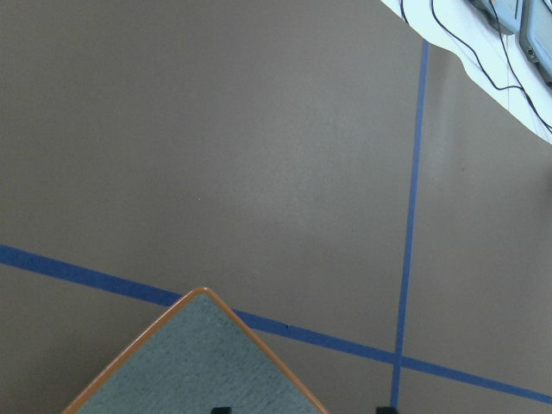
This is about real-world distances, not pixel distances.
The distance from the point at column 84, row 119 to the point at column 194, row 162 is eight centimetres.
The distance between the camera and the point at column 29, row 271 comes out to twenty-three centimetres.
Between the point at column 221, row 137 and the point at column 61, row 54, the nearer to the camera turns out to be the point at column 61, row 54.
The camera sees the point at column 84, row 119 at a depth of twenty-seven centimetres.
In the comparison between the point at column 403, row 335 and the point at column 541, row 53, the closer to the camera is the point at column 403, row 335.
